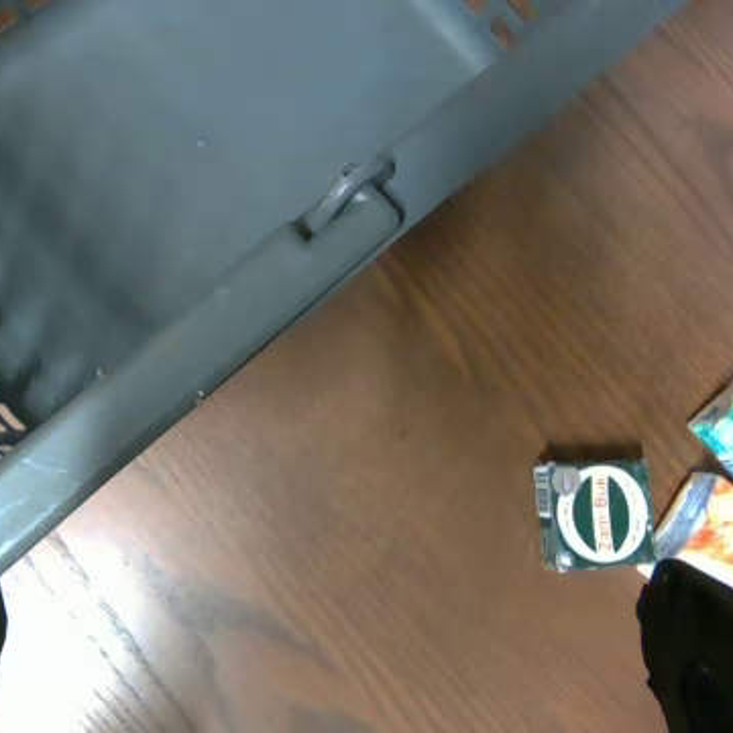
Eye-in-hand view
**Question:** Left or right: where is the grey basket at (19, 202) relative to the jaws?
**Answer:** Left

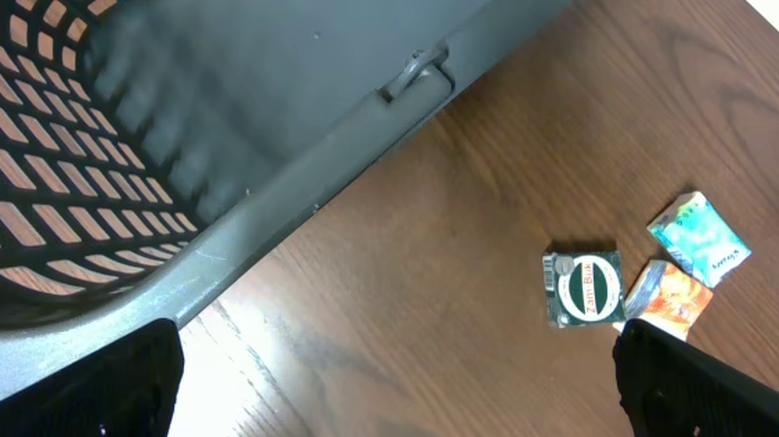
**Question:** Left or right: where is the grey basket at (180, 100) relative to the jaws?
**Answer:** Left

